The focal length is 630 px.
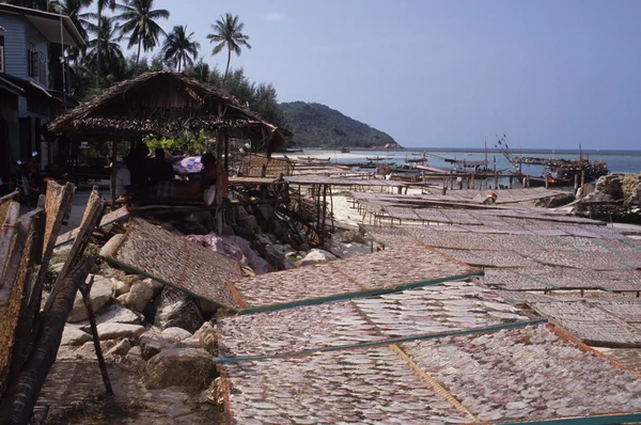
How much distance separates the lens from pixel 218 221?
10211mm

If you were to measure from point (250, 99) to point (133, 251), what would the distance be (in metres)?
57.7

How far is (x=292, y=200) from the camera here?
16047 millimetres

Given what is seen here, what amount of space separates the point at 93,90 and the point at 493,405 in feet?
118

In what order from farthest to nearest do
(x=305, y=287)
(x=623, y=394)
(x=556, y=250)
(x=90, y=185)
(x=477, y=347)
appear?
(x=90, y=185) > (x=556, y=250) > (x=305, y=287) > (x=477, y=347) > (x=623, y=394)

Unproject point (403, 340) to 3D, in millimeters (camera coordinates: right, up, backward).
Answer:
(484, -747, -3689)

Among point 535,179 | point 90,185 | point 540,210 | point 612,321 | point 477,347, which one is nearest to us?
point 477,347

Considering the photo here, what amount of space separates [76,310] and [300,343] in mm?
3415

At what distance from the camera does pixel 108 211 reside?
10.3 meters

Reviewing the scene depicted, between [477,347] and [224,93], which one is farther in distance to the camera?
[224,93]

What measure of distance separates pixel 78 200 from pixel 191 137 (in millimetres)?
5143

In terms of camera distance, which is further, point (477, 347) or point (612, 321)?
point (612, 321)

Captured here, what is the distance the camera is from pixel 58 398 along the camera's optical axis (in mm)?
4793

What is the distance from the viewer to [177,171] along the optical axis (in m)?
12.1

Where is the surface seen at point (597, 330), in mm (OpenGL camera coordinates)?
(2778, -1183, -6320)

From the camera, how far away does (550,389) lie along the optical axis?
9.62 ft

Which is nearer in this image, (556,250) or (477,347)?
(477,347)

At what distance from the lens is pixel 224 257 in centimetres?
760

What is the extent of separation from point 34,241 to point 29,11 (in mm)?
19501

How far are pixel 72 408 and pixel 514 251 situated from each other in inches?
251

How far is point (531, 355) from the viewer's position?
3.30 m

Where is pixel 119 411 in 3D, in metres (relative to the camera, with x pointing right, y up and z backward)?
(-1.48, -1.46, -4.64)

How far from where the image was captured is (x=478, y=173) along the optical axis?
37875 mm
